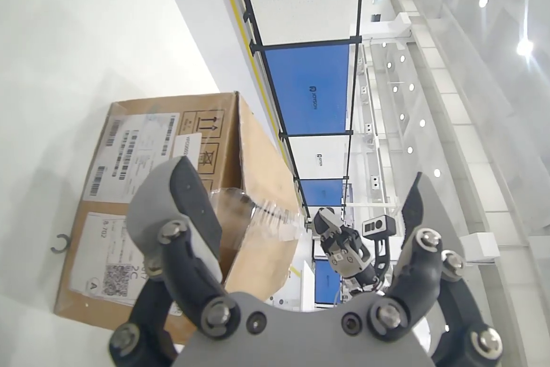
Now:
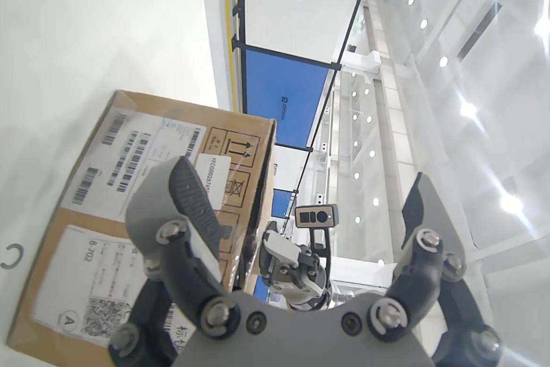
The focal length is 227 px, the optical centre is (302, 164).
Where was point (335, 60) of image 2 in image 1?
[354, 34]
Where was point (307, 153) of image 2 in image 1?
[348, 137]
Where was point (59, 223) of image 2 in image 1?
[83, 212]
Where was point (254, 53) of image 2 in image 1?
[273, 51]
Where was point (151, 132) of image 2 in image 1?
[138, 128]
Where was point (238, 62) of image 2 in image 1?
[261, 65]
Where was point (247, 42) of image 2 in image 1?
[264, 43]
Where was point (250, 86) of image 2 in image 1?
[278, 85]
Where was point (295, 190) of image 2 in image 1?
[345, 176]
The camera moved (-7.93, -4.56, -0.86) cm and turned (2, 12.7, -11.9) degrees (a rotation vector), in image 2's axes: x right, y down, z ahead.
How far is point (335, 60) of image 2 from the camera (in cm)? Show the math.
In image 1: (354, 34)
Lens distortion: small
Corrected for the turn = (354, 34) rotated by (-2, -12.7, 11.9) degrees = (326, 56)
Parallax in x = 326 − 335 = -9 px, too small to triangulate
Depth by eye ≈ 236.5 cm
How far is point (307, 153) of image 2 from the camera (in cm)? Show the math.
In image 1: (348, 137)
Lens distortion: small
Corrected for the turn = (348, 137) rotated by (-2, -12.7, 11.9) degrees = (301, 150)
Parallax in x = 301 − 307 = -6 px, too small to triangulate
Depth by eye ≈ 349.0 cm
